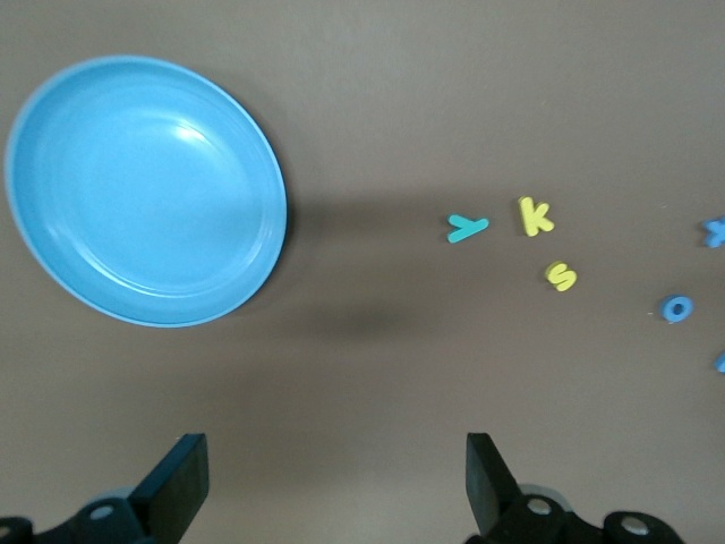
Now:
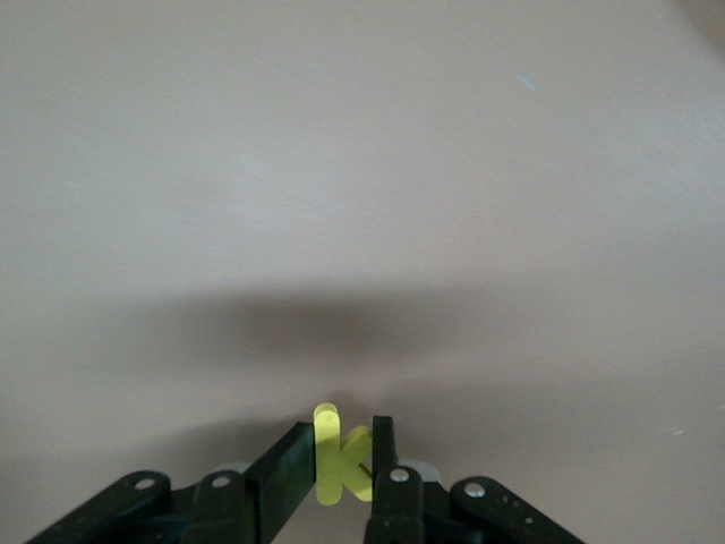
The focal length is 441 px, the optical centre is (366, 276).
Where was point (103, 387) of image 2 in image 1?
[368, 143]
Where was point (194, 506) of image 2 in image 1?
on the gripper
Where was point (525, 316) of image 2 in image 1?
[591, 126]
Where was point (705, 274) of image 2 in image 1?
[709, 109]
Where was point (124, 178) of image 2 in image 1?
[388, 28]
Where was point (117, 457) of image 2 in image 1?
[371, 180]
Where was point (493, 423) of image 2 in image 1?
[562, 186]
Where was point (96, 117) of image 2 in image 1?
out of view
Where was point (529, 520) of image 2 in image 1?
on the gripper
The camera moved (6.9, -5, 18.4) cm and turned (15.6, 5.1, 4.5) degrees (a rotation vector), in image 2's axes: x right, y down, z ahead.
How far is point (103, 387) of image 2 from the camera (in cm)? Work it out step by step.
Match in image 1: (368, 143)
Lens distortion: small
With the camera's turn undone = (368, 143) rotated by (-15.6, -5.1, -4.5) degrees = (324, 268)
Disparity in x = 324 − 103 = 221 px
Pixels from centre = 324 − 366 = -42 px
Depth = (focal length × move right − pixels from centre × move ahead) / disparity = (441 × 6.9 − (-42) × 18.4) / 221 = (3042.9 − (-772.8)) / 221 = 3815.7 / 221 = 17.3 cm
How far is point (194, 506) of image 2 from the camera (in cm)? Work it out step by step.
Match in image 1: it moves with the camera, so can't triangulate
Estimated depth ≈ 10.1 cm
